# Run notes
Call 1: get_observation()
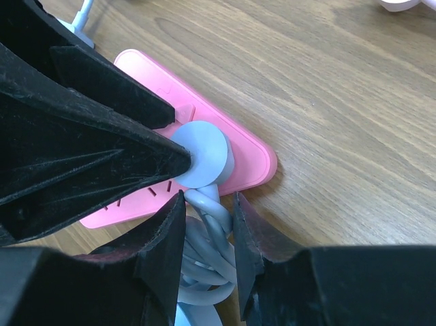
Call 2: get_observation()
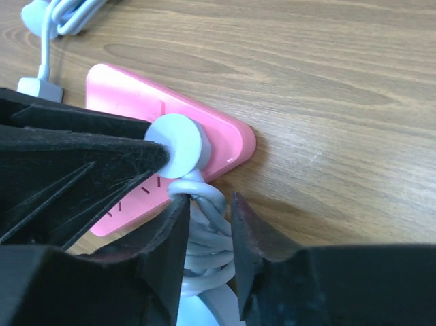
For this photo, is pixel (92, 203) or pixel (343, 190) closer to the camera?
pixel (92, 203)
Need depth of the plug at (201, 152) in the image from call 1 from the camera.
5.6 inches
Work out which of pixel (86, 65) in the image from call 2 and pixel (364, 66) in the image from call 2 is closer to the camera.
pixel (364, 66) in the image from call 2
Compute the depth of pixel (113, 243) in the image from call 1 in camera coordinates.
3.3 inches
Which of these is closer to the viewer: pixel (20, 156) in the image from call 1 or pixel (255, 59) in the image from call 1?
pixel (20, 156) in the image from call 1
